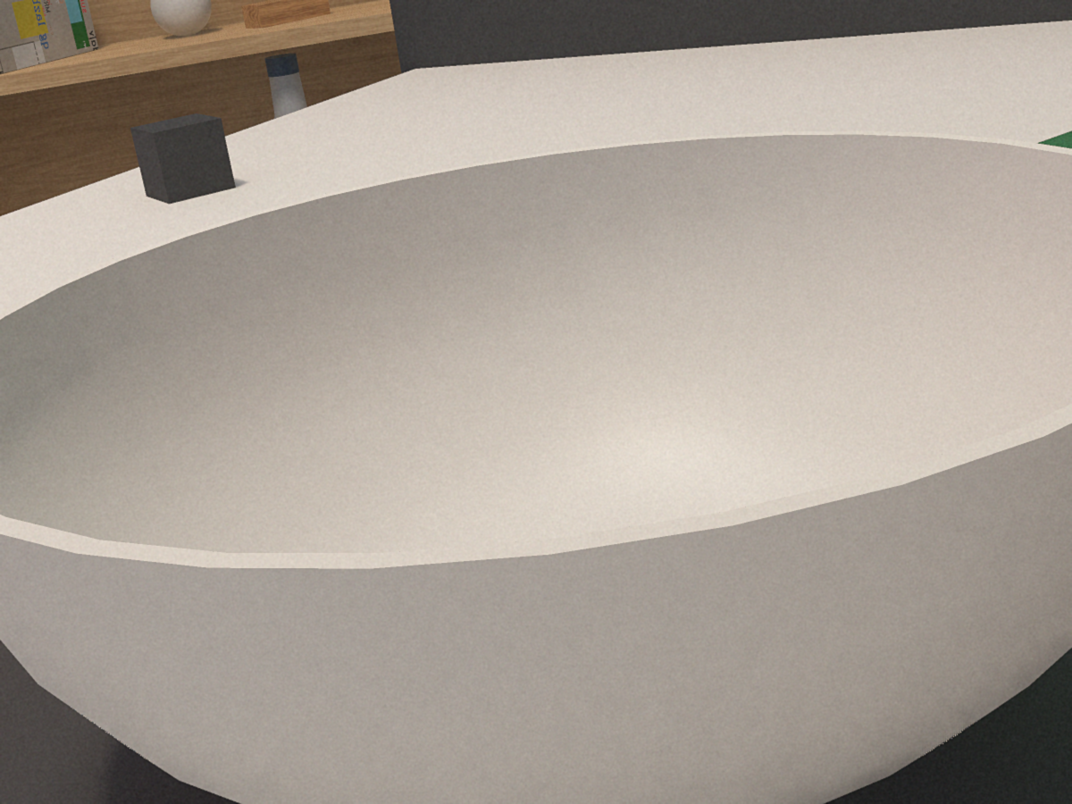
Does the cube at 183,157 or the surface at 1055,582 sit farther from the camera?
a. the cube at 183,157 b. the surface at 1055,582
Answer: a
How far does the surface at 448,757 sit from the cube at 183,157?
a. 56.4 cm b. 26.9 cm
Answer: a
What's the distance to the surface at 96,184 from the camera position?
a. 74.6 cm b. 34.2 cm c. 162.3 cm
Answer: a
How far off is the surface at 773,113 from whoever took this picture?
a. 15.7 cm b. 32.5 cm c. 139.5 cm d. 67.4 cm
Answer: d
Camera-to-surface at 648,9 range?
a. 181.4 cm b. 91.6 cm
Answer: b
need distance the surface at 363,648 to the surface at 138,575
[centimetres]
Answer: 2.3 cm
